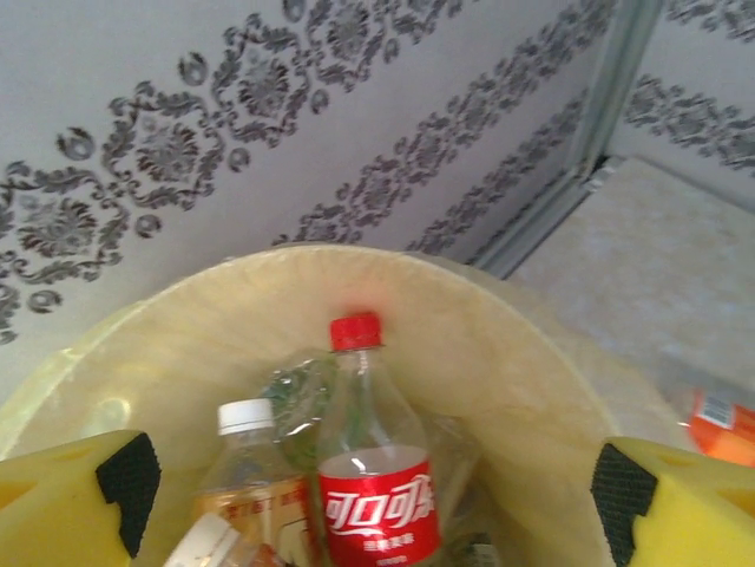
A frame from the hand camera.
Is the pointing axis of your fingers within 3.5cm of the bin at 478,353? Nope
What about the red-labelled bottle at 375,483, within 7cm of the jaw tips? Nope
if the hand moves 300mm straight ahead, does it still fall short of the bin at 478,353 Nope
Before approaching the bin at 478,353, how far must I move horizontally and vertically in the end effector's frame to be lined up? Right: 5.3cm, down: 6.1cm
